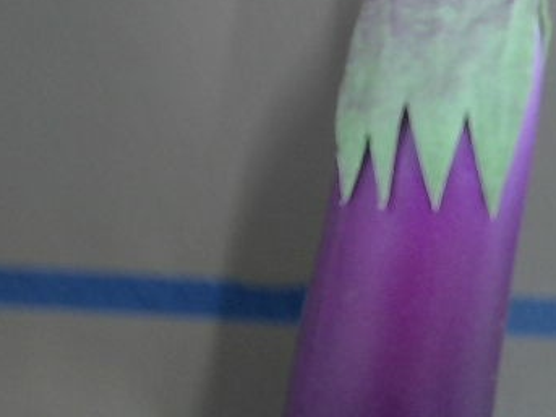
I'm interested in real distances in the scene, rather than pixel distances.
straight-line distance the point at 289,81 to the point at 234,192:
3 centimeters.
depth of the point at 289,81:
18 centimeters.
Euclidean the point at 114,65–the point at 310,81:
5 centimeters.
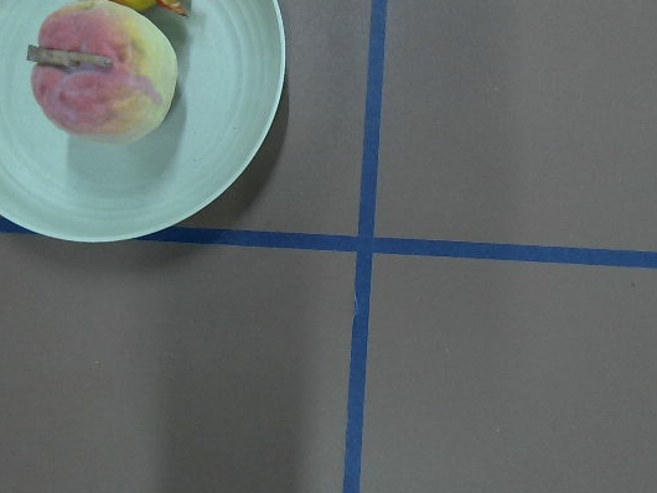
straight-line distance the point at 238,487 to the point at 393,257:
18 centimeters.
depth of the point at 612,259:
37 centimeters.
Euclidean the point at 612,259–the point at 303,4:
26 centimeters.
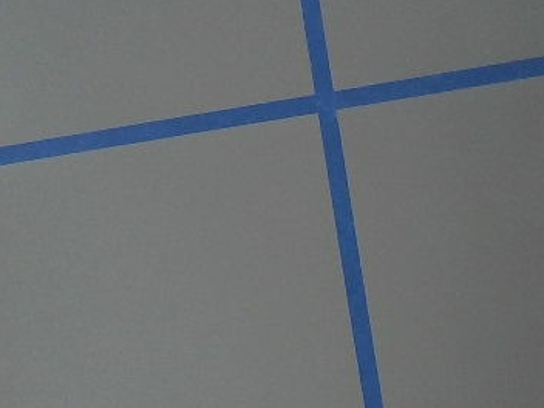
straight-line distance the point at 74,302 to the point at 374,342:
17 centimeters.
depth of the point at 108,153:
40 centimeters.
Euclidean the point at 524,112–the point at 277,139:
13 centimeters.
